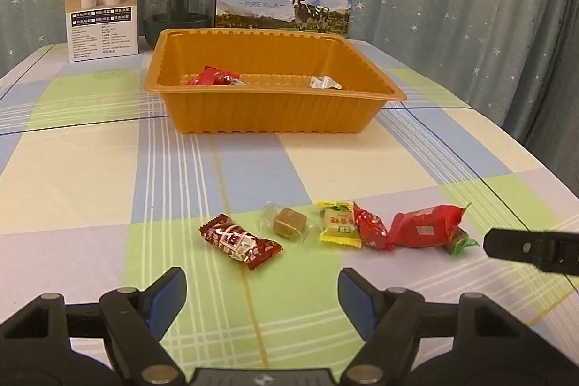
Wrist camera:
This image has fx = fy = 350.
| the red candy packet at (221, 231) - width | 2.0 cm. |
| the orange tray camera range | 49.6 cm. |
